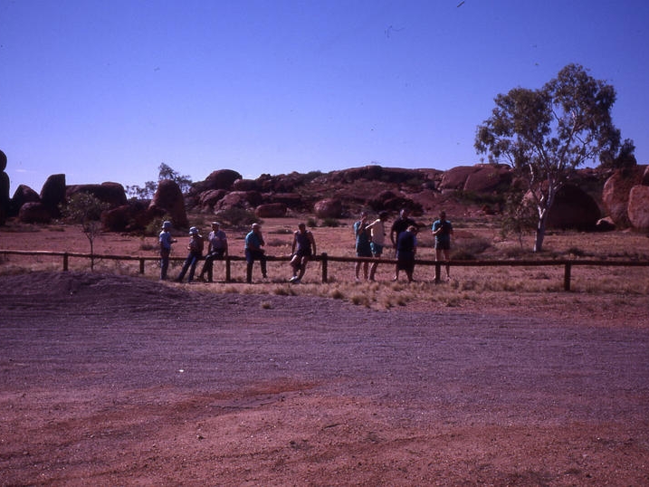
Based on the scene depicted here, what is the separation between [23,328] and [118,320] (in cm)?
138

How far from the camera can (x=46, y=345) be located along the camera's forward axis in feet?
24.5

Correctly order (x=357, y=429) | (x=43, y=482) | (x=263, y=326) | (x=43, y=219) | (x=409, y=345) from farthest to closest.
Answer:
(x=43, y=219), (x=263, y=326), (x=409, y=345), (x=357, y=429), (x=43, y=482)

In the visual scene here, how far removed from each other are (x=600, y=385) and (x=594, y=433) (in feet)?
4.51

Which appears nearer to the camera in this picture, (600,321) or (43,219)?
(600,321)

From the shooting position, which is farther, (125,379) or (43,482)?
(125,379)

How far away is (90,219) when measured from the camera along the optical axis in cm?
2601

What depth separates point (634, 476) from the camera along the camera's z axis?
375cm

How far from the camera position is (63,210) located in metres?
25.4

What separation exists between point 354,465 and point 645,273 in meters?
16.3

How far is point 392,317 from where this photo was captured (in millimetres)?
9645

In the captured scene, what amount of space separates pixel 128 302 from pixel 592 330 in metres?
8.10

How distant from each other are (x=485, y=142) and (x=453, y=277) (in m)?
12.3

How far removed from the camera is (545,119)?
81.6ft

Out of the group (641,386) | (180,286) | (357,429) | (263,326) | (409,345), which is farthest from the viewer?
(180,286)

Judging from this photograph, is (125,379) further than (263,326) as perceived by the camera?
No

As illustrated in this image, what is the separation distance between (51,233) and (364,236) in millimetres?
30529

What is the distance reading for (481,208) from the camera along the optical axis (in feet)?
203

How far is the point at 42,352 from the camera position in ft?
23.1

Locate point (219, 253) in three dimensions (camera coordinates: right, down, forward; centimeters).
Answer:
(-284, 28, 1505)

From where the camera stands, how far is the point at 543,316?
9.80m

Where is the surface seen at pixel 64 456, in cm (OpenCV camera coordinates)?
(-189, 155, 406)

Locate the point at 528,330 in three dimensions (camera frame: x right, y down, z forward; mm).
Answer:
(3130, 1343, 8447)
